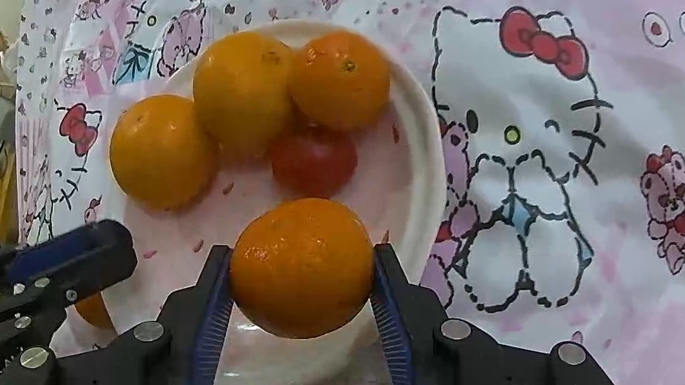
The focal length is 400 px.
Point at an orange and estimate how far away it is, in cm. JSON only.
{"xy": [301, 263], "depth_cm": 9.9}
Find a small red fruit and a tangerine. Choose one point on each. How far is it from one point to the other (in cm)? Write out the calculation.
Small red fruit: at (311, 160), depth ~ 17.7 cm
Tangerine: at (340, 73), depth ~ 16.0 cm
Difference across the image ~ 3.7 cm
Depth difference = 17.7 - 16.0 = 1.7 cm
Total distance = sqrt(difference across the image**2 + depth difference**2) = sqrt(3.7**2 + 1.7**2) = 4.1 cm
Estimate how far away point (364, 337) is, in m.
0.131
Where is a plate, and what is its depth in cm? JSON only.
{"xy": [398, 187], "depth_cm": 16.6}
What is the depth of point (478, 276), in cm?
13.6
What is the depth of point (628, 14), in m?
0.127
